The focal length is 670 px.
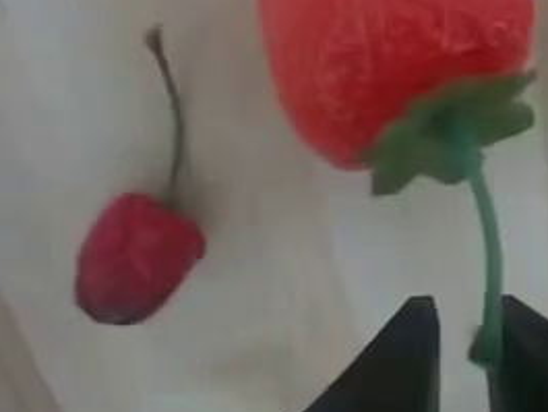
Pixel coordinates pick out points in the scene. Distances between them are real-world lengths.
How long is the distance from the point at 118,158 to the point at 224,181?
1.9 centimetres

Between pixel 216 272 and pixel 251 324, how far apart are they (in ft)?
0.044

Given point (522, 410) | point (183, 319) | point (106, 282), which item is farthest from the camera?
point (183, 319)

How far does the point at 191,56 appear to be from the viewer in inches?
4.73

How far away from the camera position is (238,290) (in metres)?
0.138

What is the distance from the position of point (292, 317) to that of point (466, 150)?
0.064 m

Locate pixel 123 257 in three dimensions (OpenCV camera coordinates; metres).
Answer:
(-0.025, 0.009, 0.120)

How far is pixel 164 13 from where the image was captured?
0.118 m

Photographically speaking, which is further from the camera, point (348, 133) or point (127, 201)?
point (127, 201)

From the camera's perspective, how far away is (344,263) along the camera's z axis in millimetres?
132

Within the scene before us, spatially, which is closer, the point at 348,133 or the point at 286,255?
the point at 348,133

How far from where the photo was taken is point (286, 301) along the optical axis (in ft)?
0.449

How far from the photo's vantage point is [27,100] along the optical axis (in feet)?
0.416

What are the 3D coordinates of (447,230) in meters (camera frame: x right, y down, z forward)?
(0.034, 0.005, 0.127)

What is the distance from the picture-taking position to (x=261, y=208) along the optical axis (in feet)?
0.426

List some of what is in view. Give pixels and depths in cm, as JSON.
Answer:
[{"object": "red strawberry", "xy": [391, 19], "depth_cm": 8.0}, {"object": "cherry", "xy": [139, 253], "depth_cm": 12.0}]

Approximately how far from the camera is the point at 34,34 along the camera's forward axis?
122 millimetres

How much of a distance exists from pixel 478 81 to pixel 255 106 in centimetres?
5.0
